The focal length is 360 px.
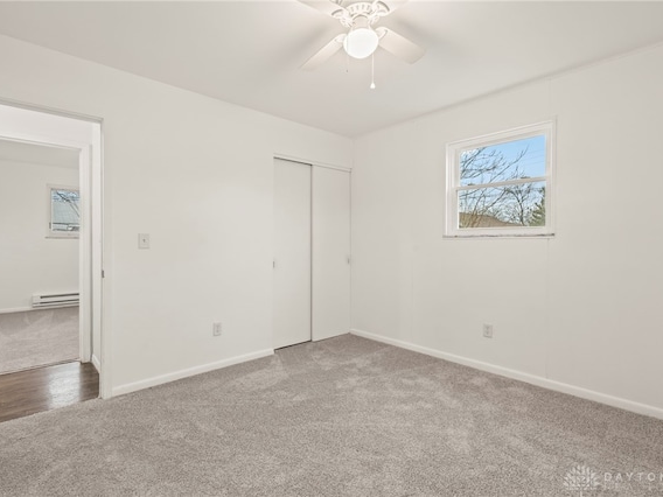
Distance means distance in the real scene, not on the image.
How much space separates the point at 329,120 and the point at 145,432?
3.15 meters

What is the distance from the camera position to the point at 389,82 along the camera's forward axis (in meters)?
2.87

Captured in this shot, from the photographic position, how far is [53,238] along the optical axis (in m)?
6.06

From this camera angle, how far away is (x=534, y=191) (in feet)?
10.0

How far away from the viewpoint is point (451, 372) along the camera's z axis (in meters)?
3.20

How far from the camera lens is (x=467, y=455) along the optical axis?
77.9 inches

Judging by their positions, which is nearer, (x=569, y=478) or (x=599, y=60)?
(x=569, y=478)

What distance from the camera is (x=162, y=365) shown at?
9.50 ft

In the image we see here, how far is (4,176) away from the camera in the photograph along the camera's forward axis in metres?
5.56

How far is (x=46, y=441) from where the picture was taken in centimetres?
203

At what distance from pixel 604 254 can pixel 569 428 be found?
1.21 meters

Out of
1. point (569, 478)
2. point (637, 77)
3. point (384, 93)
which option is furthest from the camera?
point (384, 93)

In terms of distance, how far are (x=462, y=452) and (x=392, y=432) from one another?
1.31 ft

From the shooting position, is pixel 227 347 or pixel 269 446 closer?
pixel 269 446

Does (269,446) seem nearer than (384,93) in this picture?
Yes

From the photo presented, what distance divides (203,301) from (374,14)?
8.17 feet

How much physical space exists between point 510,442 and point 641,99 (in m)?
2.37

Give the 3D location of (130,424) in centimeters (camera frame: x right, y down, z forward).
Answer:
(-127, 111, 224)

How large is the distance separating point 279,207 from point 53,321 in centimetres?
386

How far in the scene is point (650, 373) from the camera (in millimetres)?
2460

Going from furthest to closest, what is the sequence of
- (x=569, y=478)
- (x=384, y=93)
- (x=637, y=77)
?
(x=384, y=93) > (x=637, y=77) > (x=569, y=478)

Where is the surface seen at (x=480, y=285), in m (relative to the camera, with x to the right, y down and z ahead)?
(1.34, 0.33, 3.30)

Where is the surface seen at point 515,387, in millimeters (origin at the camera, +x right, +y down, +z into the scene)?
(1442, 1098, 2892)
